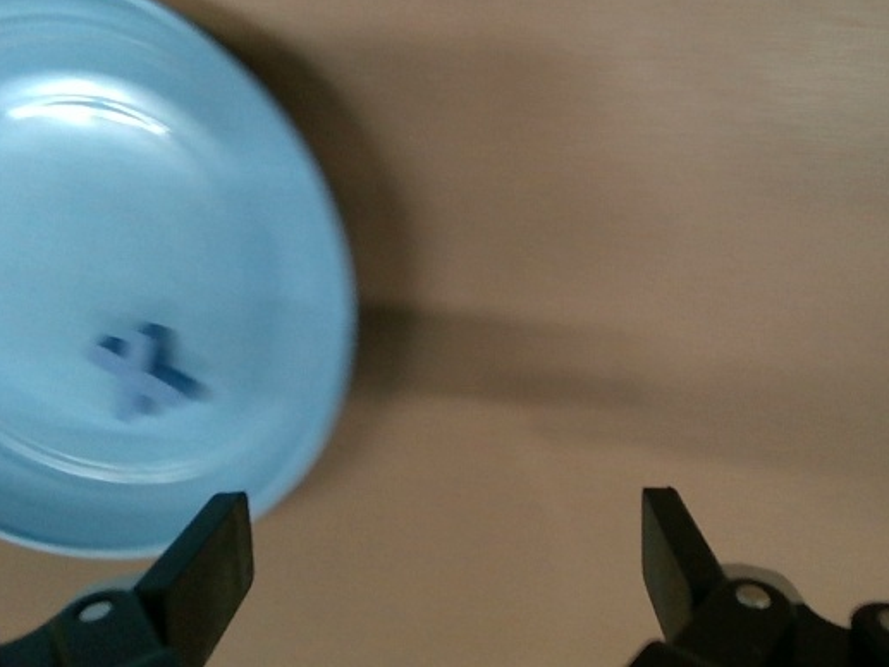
Input: Which direction, right or left, would you tug the blue cross to get it farther from the middle of the image?
Output: Left
Input: If the picture stays fixed, which way must the frame move to put the blue plate at (147, 284) in the centre, right or left?
Output: Left
